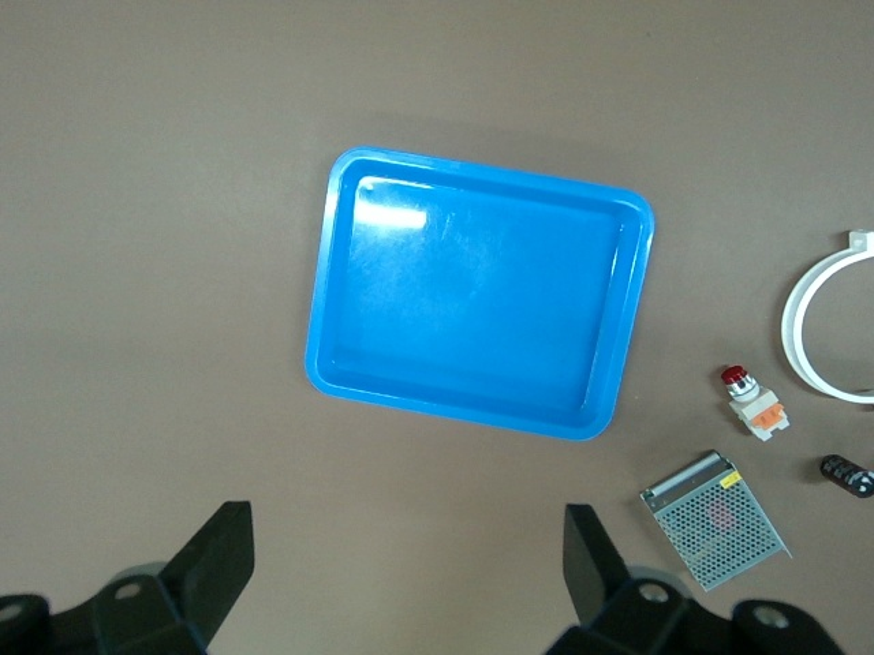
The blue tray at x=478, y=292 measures 0.330 meters across.
